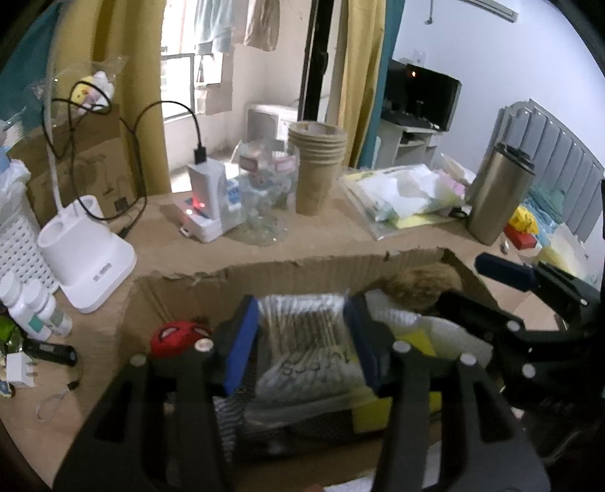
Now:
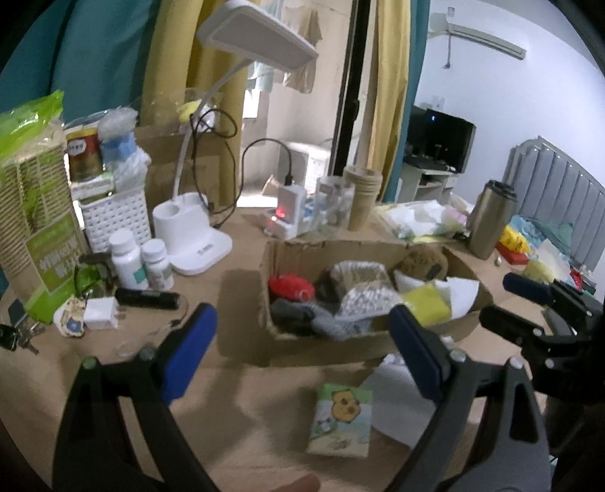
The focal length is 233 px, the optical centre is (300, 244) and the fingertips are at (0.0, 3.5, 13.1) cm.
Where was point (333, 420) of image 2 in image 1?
out of view
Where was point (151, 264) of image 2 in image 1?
[37, 313]
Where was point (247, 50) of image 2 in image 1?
out of view
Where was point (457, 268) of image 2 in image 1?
[474, 289]
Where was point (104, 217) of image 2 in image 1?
out of view
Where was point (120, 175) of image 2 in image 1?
out of view
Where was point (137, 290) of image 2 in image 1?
[40, 341]
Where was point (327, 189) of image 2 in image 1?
[249, 163]
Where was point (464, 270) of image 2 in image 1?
[482, 292]
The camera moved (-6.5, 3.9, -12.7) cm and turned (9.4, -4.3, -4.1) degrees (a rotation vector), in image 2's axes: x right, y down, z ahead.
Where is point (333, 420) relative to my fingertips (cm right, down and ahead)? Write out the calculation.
Same point in image 1: out of view, so can't triangulate
Depth ≈ 14.0 cm
Right of the camera ≈ 2.5 cm
Down from the camera ≈ 13.5 cm
Offset = (right, down, depth) − fingertips = (2.5, 13.5, 14.0) − (0.0, 3.5, 13.1) = (2.5, 10.0, 0.9) cm
Would closing now pinch that exact spot? no
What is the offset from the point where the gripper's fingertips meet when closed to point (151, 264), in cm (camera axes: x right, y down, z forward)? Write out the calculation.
Same point in image 1: (37, 313)
Lens distortion: too large to triangulate
Depth ≈ 22.8 cm
Right of the camera ≈ -17.4 cm
Down from the camera ≈ 2.3 cm
Offset = (right, down, depth) − fingertips = (-17.4, 2.3, 22.8) − (0.0, 3.5, 13.1) = (-17.4, -1.2, 9.7) cm
Would closing now pinch that exact spot? no
